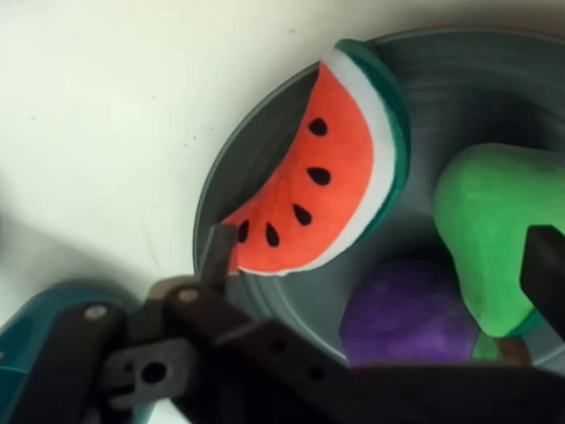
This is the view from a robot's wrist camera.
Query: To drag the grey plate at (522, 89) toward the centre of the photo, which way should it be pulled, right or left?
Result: Left.
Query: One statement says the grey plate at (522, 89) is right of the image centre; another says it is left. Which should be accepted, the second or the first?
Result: The first.
